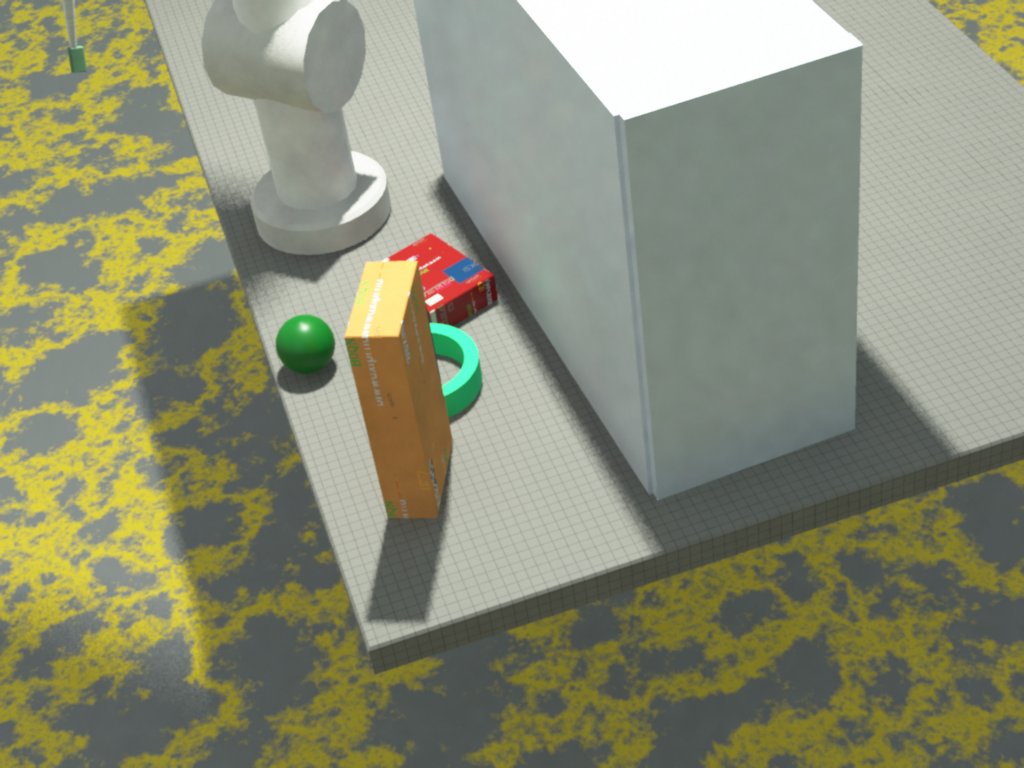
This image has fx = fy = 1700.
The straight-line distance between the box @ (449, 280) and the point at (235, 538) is 3 ft.
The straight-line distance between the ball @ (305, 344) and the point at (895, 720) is 3 ft.
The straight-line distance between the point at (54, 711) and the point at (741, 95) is 4 ft.
